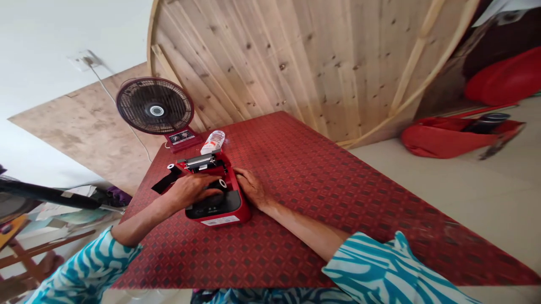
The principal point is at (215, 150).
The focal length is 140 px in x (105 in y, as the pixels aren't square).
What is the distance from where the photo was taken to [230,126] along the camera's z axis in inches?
29.07

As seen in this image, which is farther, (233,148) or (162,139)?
(162,139)

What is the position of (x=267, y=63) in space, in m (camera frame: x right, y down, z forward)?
(0.266, -0.587, 0.688)

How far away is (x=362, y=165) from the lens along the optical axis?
0.339 metres

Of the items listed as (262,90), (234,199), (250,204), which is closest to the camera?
(234,199)

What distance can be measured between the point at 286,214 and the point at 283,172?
164 millimetres

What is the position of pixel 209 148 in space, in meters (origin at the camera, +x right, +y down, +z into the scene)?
(-0.022, -0.012, 0.525)

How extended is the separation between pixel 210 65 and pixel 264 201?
814 millimetres

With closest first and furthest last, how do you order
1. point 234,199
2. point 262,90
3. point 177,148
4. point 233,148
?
point 234,199, point 233,148, point 177,148, point 262,90

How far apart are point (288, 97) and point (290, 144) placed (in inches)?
21.57

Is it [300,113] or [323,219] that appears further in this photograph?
[300,113]

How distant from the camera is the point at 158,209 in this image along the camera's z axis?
0.785 ft

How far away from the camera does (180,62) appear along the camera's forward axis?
657 millimetres

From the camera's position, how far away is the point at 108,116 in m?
0.838

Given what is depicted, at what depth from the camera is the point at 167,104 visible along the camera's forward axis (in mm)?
682

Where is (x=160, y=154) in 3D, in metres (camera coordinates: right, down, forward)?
(-0.287, 0.030, 0.716)

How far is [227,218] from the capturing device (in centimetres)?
26.8

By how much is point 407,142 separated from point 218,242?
1.772 metres

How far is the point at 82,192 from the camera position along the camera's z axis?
1.418 metres

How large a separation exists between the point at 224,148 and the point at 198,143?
0.520 feet

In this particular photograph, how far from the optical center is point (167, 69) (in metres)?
0.670

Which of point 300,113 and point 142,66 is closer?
point 142,66

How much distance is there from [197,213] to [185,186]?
75mm
